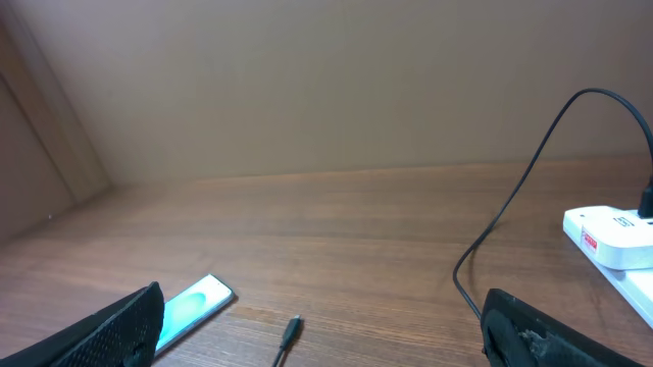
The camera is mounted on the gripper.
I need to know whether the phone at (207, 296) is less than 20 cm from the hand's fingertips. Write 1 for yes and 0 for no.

0

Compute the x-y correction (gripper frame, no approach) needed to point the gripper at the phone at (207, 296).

left 14.4 cm, down 22.5 cm

